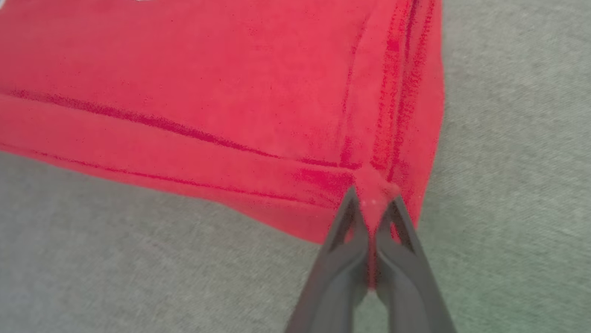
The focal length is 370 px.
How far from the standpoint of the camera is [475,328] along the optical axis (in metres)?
0.128

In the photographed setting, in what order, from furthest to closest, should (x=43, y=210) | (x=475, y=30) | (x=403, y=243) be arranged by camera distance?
(x=43, y=210)
(x=475, y=30)
(x=403, y=243)

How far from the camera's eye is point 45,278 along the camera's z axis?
7.28 inches

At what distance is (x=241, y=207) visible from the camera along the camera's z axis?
0.158 metres

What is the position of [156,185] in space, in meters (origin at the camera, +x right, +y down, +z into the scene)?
(-0.057, 0.007, 0.169)

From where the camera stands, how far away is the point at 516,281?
126 mm

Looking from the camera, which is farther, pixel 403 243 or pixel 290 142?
pixel 290 142

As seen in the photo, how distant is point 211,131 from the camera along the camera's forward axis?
0.163 meters

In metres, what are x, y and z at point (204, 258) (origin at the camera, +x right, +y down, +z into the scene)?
(-0.035, 0.037, 0.162)

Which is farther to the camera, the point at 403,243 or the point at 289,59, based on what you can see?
the point at 289,59

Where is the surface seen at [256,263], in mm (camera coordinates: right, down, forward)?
(-14, 38, 155)

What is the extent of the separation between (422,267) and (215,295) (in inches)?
4.22

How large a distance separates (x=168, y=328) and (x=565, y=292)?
0.152 meters

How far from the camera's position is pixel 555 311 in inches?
4.76

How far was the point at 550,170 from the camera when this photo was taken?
0.130 metres

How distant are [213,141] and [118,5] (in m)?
0.095

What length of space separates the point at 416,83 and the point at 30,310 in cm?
19.3

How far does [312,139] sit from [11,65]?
158 mm

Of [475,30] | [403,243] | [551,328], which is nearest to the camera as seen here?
[403,243]

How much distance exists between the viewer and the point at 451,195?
0.452 feet

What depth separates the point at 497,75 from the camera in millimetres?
143

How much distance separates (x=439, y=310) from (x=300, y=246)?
0.091 meters

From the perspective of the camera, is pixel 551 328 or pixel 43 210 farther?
pixel 43 210
